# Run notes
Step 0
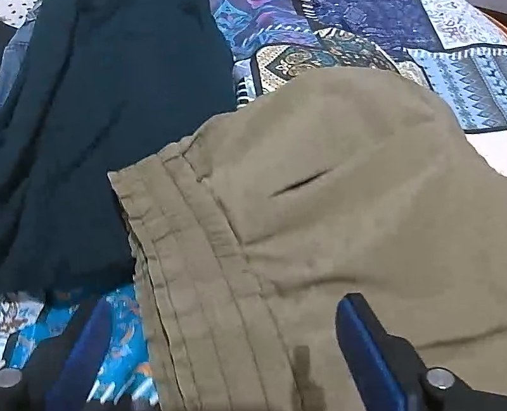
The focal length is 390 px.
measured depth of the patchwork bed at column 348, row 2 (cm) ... 49
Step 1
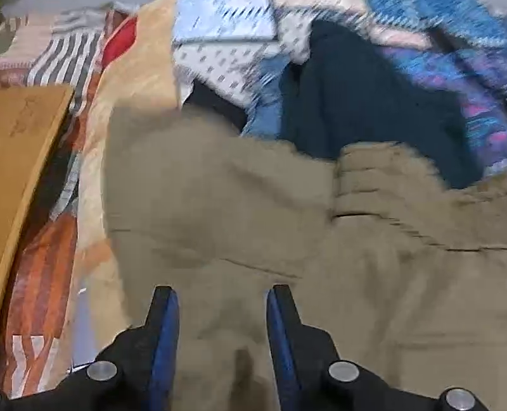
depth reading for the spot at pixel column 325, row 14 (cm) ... 44
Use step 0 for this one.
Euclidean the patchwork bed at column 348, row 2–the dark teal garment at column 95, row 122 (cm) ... 40
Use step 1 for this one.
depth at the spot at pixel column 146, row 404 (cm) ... 7
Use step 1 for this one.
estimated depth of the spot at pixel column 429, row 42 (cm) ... 45
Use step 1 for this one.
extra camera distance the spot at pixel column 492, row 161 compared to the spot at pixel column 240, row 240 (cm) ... 15
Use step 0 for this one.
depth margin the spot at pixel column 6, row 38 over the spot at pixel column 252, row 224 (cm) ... 11
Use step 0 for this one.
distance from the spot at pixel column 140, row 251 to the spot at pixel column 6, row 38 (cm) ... 29
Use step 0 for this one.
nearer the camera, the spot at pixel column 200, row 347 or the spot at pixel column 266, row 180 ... spot at pixel column 200, row 347
